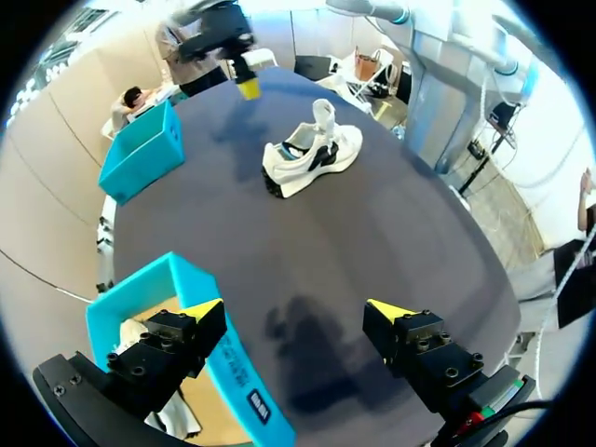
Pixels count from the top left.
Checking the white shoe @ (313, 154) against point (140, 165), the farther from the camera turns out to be point (140, 165).
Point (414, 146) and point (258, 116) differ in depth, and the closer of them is point (258, 116).
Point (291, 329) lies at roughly 319 mm from the camera.
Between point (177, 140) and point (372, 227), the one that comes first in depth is point (372, 227).
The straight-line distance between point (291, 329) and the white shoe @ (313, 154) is 342 mm.
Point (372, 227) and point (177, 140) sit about 671 mm from each other.
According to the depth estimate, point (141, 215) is 465 mm from the camera.
